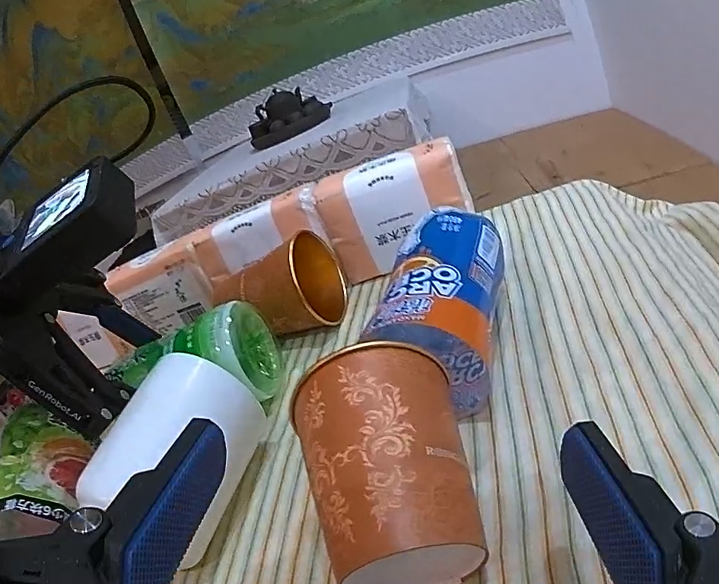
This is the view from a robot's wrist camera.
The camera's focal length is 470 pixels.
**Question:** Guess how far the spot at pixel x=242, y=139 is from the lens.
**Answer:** Measured from the camera, the spot at pixel x=242, y=139 is 1708 millimetres away.

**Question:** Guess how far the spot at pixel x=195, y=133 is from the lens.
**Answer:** Measured from the camera, the spot at pixel x=195, y=133 is 1701 millimetres away.

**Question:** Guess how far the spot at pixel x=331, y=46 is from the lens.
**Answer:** Measured from the camera, the spot at pixel x=331, y=46 is 1506 millimetres away.

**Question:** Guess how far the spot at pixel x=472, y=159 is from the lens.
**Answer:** Measured from the camera, the spot at pixel x=472, y=159 is 1502 millimetres away.

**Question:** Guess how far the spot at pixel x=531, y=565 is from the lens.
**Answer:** Measured from the camera, the spot at pixel x=531, y=565 is 145 millimetres away.

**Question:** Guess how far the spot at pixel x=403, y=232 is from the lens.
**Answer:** Measured from the camera, the spot at pixel x=403, y=232 is 353 millimetres away.

